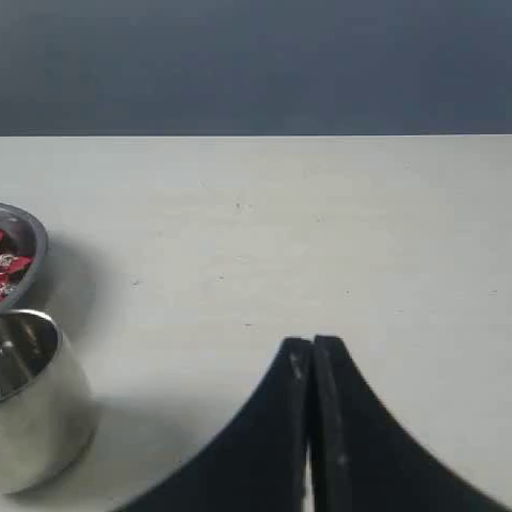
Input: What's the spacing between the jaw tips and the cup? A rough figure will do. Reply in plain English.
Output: Distance from the fingertips to the cup: 19 centimeters.
